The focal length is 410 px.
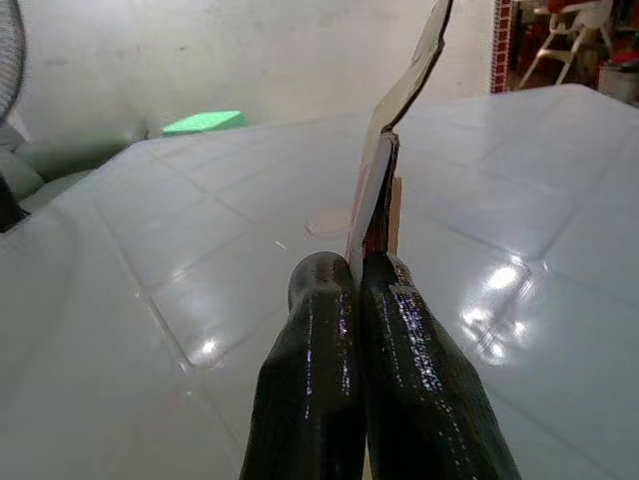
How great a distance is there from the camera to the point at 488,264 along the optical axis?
27.3cm

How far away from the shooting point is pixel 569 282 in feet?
0.803

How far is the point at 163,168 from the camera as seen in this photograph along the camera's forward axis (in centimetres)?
59.1

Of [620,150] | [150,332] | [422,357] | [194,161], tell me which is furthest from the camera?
[194,161]

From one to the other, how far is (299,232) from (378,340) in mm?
290

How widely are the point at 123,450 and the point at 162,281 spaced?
0.480ft

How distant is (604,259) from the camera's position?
25.8cm

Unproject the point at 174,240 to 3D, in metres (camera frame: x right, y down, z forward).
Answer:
(-0.138, 0.001, 0.378)

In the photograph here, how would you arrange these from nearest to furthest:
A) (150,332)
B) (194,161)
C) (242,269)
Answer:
(150,332), (242,269), (194,161)

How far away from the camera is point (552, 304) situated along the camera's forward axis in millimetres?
230

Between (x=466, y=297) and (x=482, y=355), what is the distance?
0.047m

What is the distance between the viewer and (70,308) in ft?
0.997

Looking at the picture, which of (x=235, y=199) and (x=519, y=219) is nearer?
(x=519, y=219)

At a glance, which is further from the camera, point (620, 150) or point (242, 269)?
point (620, 150)

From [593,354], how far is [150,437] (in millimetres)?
218

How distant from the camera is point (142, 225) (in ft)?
1.377

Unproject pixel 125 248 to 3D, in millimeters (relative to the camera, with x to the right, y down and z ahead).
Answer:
(-184, 8, 378)

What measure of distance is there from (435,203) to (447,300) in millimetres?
139

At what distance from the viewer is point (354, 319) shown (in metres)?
0.073

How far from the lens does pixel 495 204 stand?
0.347 metres

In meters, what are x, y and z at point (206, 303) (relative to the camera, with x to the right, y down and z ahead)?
(-0.081, 0.044, 0.283)

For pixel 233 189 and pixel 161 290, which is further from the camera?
pixel 233 189

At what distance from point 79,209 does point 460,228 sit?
0.441 metres
